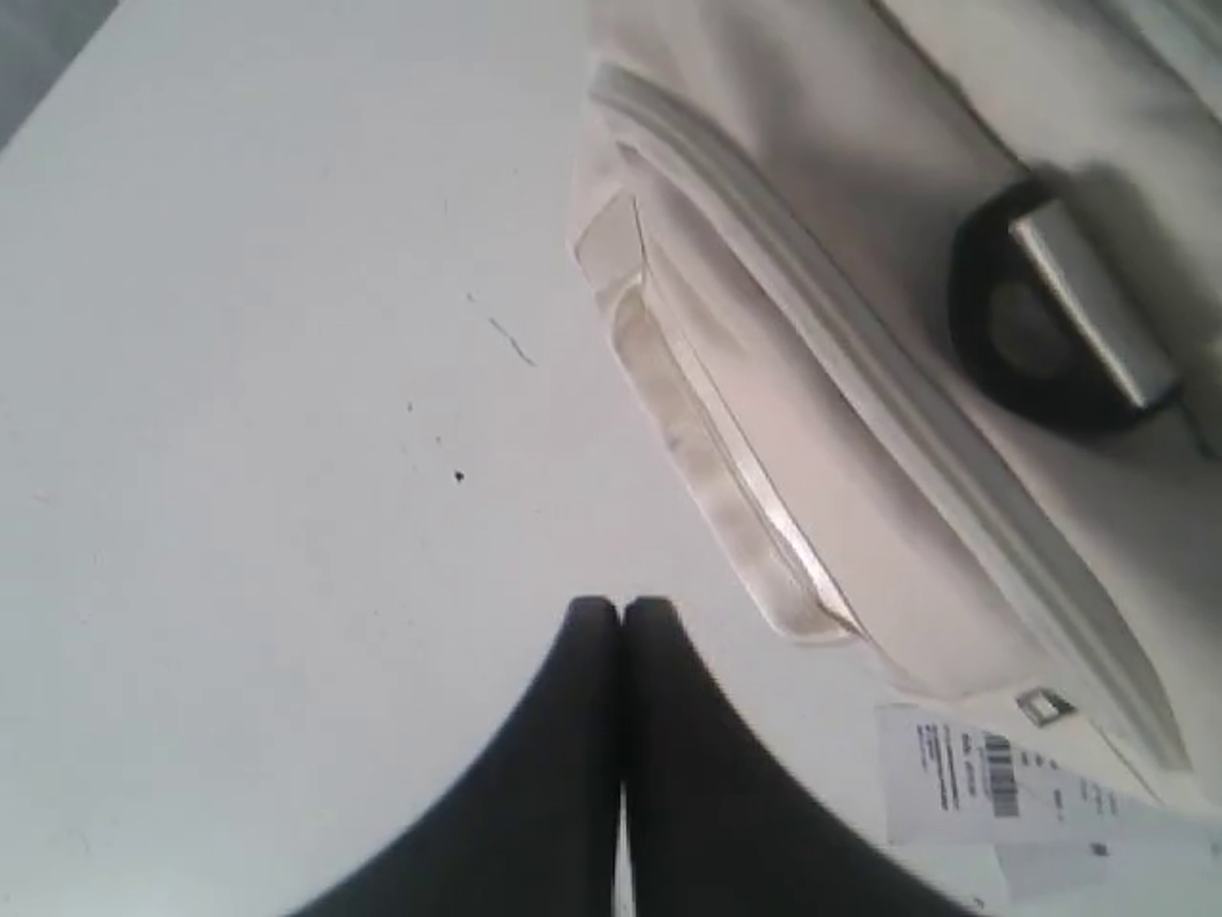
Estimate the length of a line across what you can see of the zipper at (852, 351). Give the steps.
Real size ≈ 16.6 cm
Edge pixels: (613, 66), (1181, 741)
Apparent size = √((1181 - 613)² + (741 - 66)²) = 882 px
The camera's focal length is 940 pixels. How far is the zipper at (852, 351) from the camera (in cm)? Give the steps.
Depth = focal length × real size / apparent size = 940 × 16.6 / 882 = 17.7 cm
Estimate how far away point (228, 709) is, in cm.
43.4
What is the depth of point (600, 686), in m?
0.092
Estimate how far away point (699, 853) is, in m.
0.066
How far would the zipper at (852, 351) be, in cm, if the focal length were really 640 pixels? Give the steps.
Depth = focal length × real size / apparent size = 640 × 16.6 / 882 = 12.0 cm
